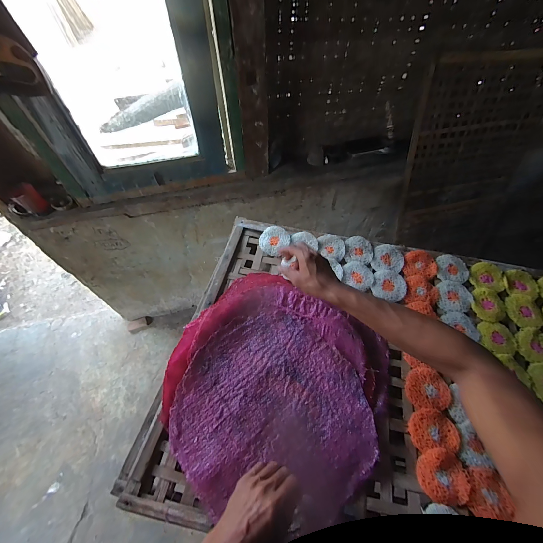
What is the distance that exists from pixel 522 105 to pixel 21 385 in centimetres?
257.4

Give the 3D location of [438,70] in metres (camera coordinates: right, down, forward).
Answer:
(0.555, -0.669, 0.865)

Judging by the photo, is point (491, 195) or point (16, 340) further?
point (16, 340)

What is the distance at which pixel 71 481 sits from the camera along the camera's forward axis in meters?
1.130

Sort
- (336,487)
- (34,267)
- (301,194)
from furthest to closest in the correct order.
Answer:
1. (34,267)
2. (301,194)
3. (336,487)

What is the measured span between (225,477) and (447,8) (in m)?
1.285

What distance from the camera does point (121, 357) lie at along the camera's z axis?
142.0 centimetres

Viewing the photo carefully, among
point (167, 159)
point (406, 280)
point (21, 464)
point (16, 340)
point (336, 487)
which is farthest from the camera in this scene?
point (16, 340)

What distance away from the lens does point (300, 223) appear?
1.178 m

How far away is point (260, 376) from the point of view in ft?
1.650

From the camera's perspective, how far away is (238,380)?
50.0 centimetres

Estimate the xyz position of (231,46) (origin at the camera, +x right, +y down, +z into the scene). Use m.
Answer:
(-0.100, -0.565, 0.653)

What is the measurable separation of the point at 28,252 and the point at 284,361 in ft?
6.715

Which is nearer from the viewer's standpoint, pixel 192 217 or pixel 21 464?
pixel 192 217

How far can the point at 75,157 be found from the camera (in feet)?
2.451

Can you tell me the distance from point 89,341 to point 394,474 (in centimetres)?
154.8

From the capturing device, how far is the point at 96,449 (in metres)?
1.189

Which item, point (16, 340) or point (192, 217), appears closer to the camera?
point (192, 217)

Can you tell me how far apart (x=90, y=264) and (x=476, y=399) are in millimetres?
1263

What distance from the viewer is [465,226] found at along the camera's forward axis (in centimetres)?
134.0

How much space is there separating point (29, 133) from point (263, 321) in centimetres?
76.5

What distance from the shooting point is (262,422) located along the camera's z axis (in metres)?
0.467

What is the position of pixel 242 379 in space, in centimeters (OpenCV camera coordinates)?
(-5.6, 20.8, 50.0)
